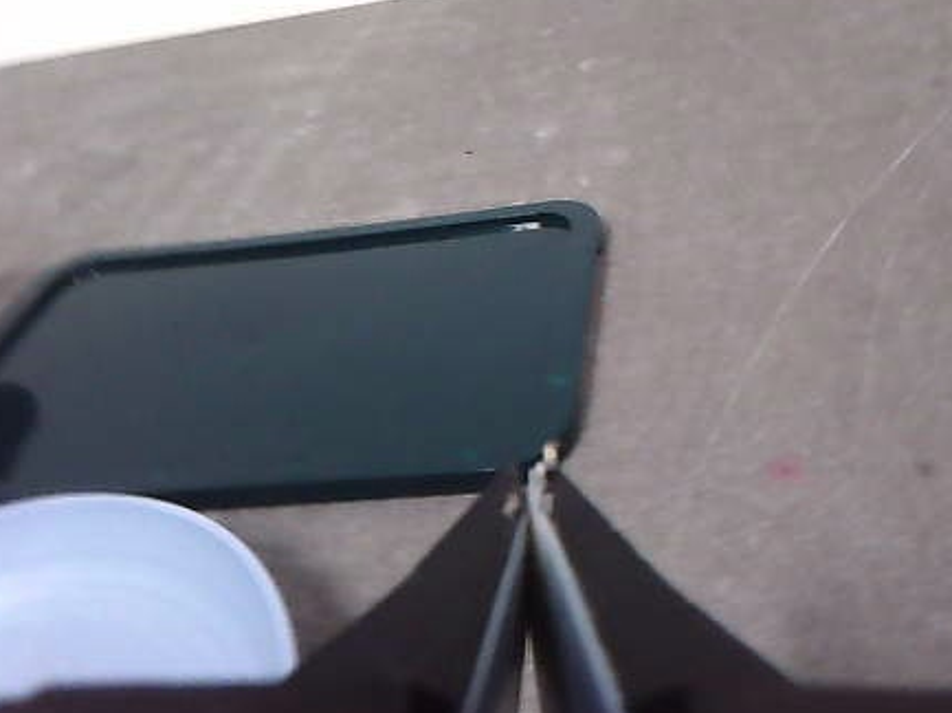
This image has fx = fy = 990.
Q: Determine, in the wrist camera frame, whether the TCP must shift up or down to point straight at the plate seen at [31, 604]. Answer in a sentence.
A: Move down in the image.
Q: Robot, how far forward along the gripper's axis is the plate from your fingertips? Roughly is fine. Answer in a sentence.
A: It's 144 mm.
Q: How far is the plate laterally from where the fingertips are? Roughly is fine. Answer in a sentence.
A: It comes to 151 mm to the left.
Q: Forward distance along the approach axis, fingertips to the black tray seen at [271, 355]? Roughly is fine. Answer in a sentence.
A: It's 241 mm.
Q: What direction, left or right, puts the gripper in line with the black tray? Tell me briefly.
A: Looks like left.
